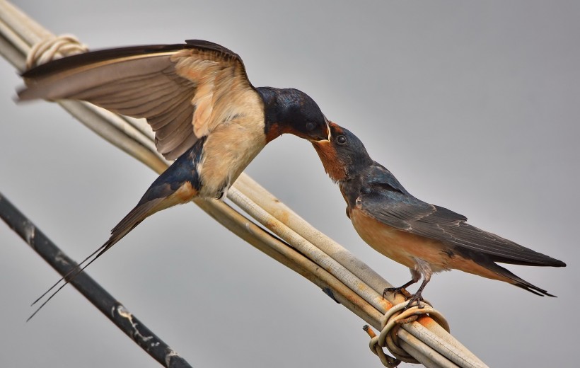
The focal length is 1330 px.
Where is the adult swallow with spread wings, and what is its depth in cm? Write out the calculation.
Location: (182, 112)
Edge pixels: (22, 76), (326, 138)
Size in the image = sqrt((326 - 22)^2 + (138 - 76)^2) = 310 px
Physical size ≈ 16.0 cm
Distance from the camera = focal length * physical size / size in the image = 1330 * 16.0 / 310 = 68.6 cm
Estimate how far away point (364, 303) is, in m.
0.642
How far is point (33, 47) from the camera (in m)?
0.793
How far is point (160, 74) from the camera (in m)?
0.668
